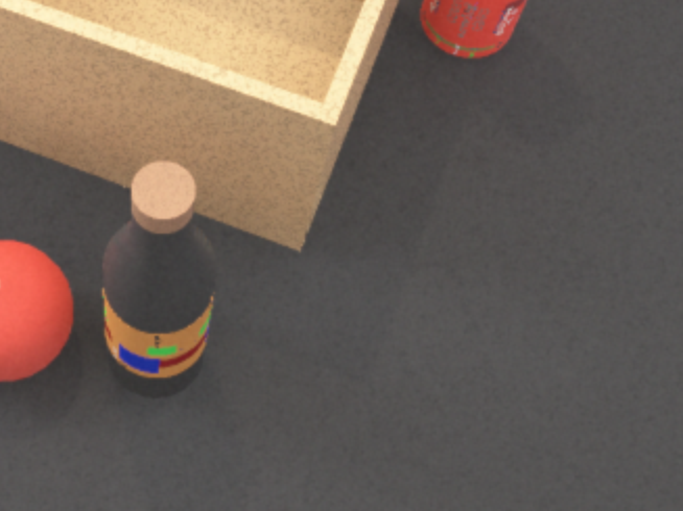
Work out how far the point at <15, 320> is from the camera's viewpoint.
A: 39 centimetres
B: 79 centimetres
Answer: B
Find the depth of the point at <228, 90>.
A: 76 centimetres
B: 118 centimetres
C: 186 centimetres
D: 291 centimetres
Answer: A
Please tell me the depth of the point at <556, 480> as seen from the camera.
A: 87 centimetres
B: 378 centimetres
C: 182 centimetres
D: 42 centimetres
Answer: A
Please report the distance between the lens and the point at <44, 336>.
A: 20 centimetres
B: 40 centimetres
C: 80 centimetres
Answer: C
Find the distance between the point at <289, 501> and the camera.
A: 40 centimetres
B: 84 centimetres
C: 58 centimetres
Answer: B
